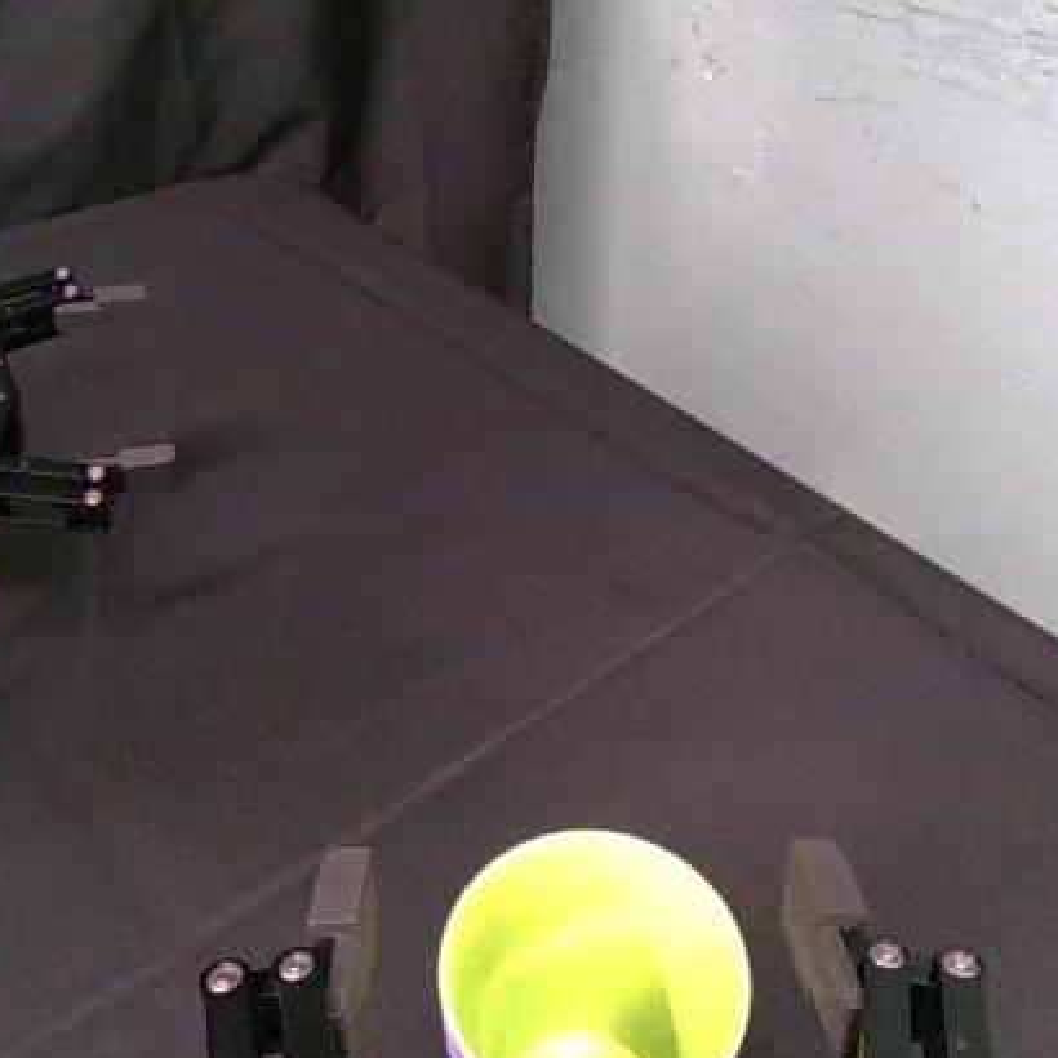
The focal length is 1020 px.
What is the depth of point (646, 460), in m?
0.517
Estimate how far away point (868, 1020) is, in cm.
14.4
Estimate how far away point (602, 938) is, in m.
0.256
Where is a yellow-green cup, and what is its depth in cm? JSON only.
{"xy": [594, 958], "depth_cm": 25.9}
